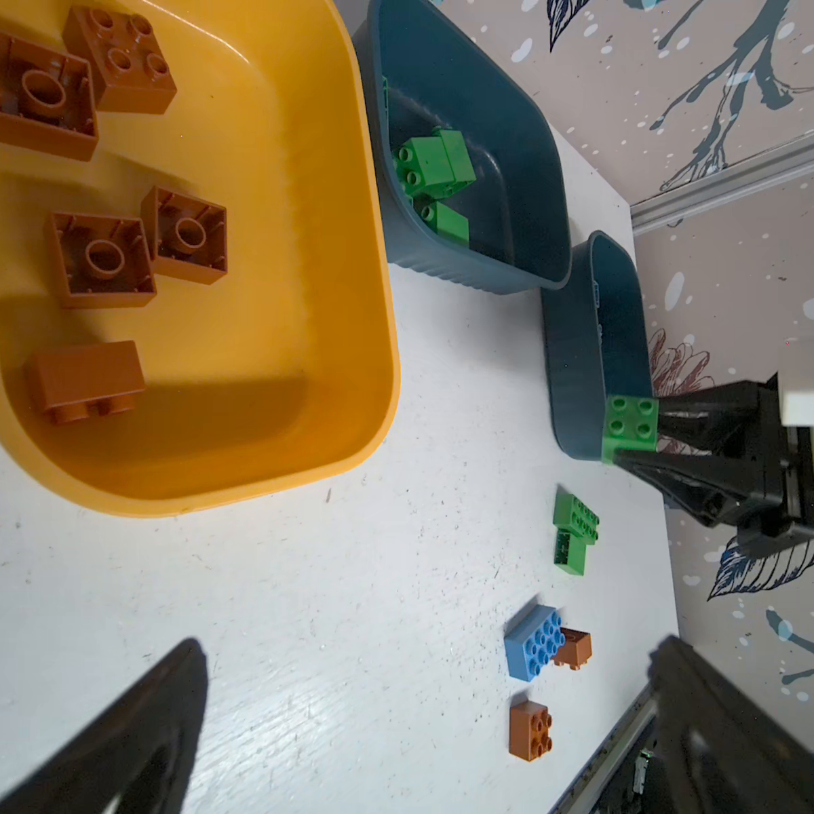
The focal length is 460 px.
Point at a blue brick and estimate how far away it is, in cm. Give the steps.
Location: (532, 642)
Opposite edges: (508, 668), (558, 614)
Apparent span = √((558 - 508)² + (668 - 614)²) = 74 px
Physical span ≈ 6.6 cm
Distance from the camera = focal length × physical span / apparent span = 460 × 6.6 / 74 = 41.0 cm
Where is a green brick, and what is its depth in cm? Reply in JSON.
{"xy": [573, 518], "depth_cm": 47.7}
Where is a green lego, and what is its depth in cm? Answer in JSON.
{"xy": [631, 411], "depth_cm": 29.9}
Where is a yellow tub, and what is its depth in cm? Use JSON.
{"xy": [270, 357], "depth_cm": 25.8}
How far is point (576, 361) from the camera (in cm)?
48.0
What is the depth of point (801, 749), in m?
0.066
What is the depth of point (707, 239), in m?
0.794
